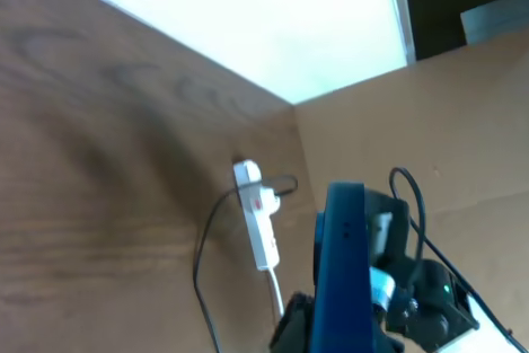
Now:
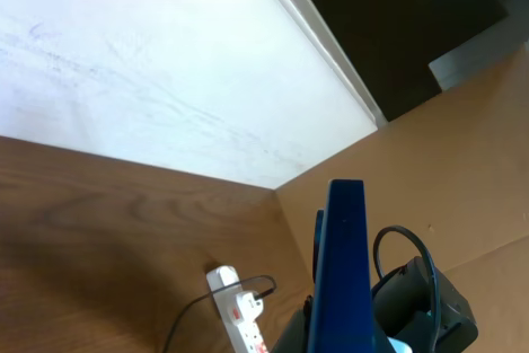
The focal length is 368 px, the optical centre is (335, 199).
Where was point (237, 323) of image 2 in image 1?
[256, 212]
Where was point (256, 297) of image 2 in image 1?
[275, 194]
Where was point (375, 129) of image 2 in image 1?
[404, 63]
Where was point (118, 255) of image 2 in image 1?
[168, 127]
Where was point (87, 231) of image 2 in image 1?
[145, 98]
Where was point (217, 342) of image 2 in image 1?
[237, 225]
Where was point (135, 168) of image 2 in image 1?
[184, 50]
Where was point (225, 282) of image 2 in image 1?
[250, 176]
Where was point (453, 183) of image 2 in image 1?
[468, 131]
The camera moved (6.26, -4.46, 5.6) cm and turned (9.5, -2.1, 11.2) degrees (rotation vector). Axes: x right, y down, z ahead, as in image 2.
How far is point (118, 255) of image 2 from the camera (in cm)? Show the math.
Same point in image 1: (168, 127)
Lens distortion: small
Corrected for the turn = (168, 127) rotated by (-9.5, 2.1, -11.2) degrees = (181, 221)
Parallax in x = 181 - 118 = 63 px
Pixels from centre = 181 - 335 = -154 px
Depth = (focal length · move right - pixels from centre · move ahead) / parallax = (368 · 6.26 - (-154) · 5.6) / 63 = (2303.68 - (-862.4)) / 63 = 3166.08 / 63 = 50.3 cm
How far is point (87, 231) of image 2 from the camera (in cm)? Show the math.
Same point in image 1: (145, 98)
Lens distortion: small
Corrected for the turn = (145, 98) rotated by (-9.5, 2.1, -11.2) degrees = (156, 198)
Parallax in x = 156 - 87 = 69 px
Pixels from centre = 156 - 335 = -179 px
Depth = (focal length · move right - pixels from centre · move ahead) / parallax = (368 · 6.26 - (-179) · 5.6) / 69 = (2303.68 - (-1002.4)) / 69 = 3306.08 / 69 = 47.9 cm
